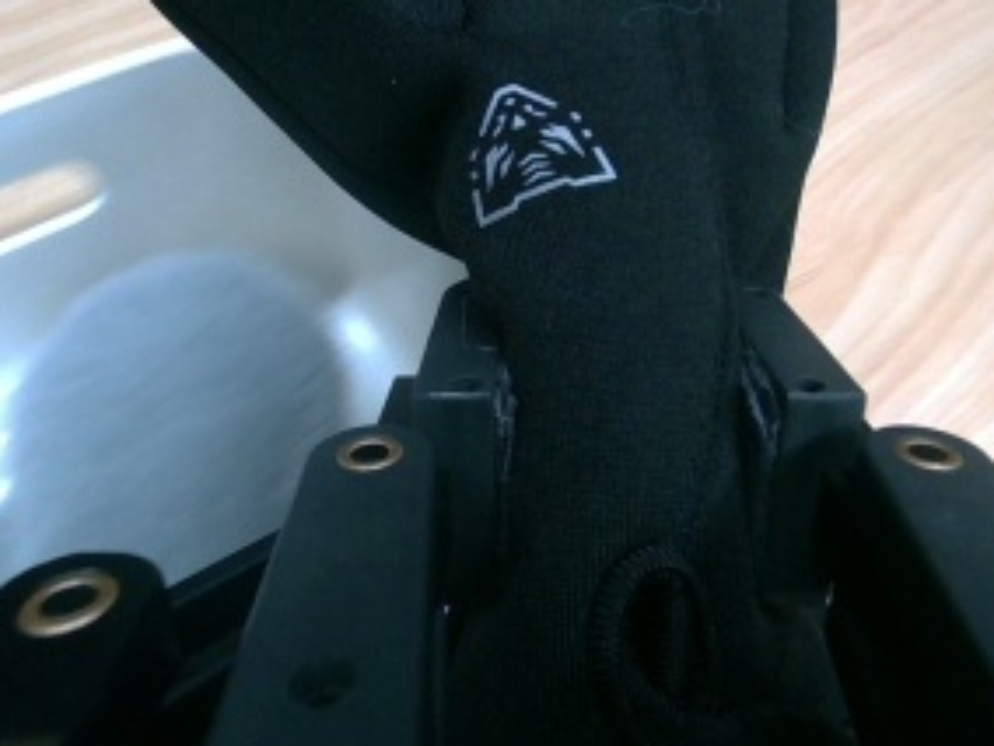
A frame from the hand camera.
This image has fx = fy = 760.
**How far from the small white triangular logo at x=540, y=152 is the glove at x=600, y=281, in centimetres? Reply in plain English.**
The distance separating the glove at x=600, y=281 and the small white triangular logo at x=540, y=152 is roughly 2 cm.

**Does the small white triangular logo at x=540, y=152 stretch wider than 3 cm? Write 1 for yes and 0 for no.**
0

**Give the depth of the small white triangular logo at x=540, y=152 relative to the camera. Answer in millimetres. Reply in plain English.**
From where the picture was taken, the small white triangular logo at x=540, y=152 is about 94 mm away.

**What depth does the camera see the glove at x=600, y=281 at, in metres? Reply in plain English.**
From the viewpoint of this photo, the glove at x=600, y=281 is 0.09 m away.

